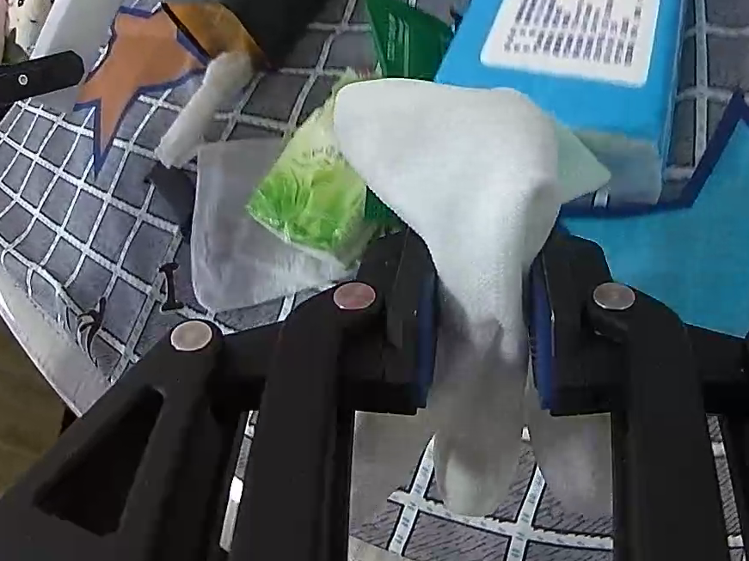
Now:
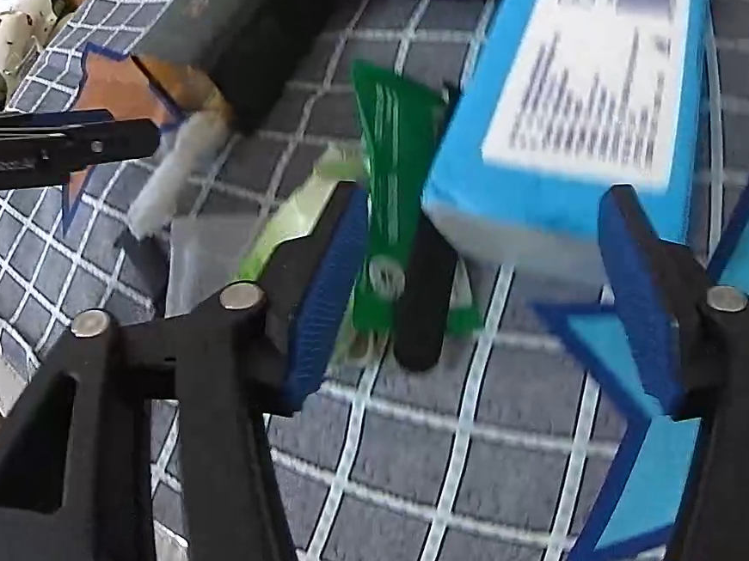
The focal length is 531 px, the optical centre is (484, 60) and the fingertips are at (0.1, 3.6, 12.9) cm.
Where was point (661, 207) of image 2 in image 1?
[638, 99]
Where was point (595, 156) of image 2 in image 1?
[580, 56]
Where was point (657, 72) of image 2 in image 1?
out of view
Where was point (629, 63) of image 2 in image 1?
out of view
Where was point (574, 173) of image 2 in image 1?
[561, 70]
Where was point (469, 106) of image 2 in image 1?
[470, 22]
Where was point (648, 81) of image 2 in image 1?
out of view
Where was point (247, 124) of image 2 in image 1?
[270, 63]
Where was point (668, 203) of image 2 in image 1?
[645, 94]
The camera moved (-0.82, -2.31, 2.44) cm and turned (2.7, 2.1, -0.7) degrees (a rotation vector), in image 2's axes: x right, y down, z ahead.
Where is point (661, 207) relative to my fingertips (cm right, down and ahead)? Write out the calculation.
Match in image 1: (638, 99)
Lens distortion: too large to triangulate
Depth by eye ≈ 15.4 cm
Right of the camera ≈ 5.5 cm
Down from the camera ≈ 4.6 cm
Offset = (right, down, depth) − fingertips = (5.5, 4.6, 15.4) − (0.1, 3.6, 12.9) = (5.4, 1.0, 2.5) cm
Between the fingers? no
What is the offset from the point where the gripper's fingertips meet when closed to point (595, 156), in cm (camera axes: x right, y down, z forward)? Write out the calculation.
Match in image 1: (580, 56)
Lens distortion: small
Corrected for the turn = (580, 56) rotated by (-2.7, -2.1, 0.7) degrees = (560, 82)
Disparity in y = 82 − 156 = -74 px
Pixels from centre = 82 − 60 = 22 px
Depth = (focal length × move down − pixels from centre × move ahead) ÷ disparity = (531 × (-2.31) − 22 × 2.44) ÷ (-74) = (-1226.61 − 53.68) ÷ (-74) = -1280.29 ÷ (-74) = 17.3 cm
Right of the camera = (x − centre x) × depth ÷ focal length = (595 − 484) × 17.3 ÷ 531 = 3.6 cm
Down from the camera = (y − centre y) × depth ÷ focal length = (156 − 60) × 17.3 ÷ 531 = 3.1 cm
Offset = (right, down, depth) − fingertips = (3.6, 3.1, 17.3) − (0.1, 3.6, 12.9) = (3.5, -0.5, 4.4) cm
Between the fingers? no
